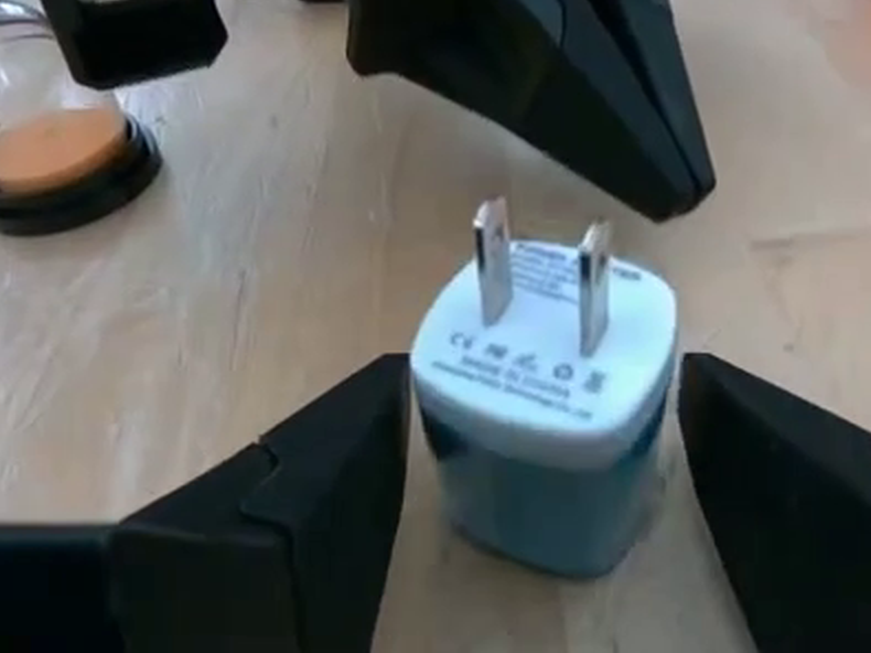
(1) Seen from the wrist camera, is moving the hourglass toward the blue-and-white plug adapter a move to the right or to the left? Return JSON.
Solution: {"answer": "right"}
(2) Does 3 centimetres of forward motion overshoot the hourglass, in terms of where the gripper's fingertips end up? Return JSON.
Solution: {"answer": false}
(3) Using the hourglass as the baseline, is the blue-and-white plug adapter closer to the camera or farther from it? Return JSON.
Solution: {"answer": "closer"}
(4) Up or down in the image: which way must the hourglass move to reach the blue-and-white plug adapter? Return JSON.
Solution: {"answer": "down"}
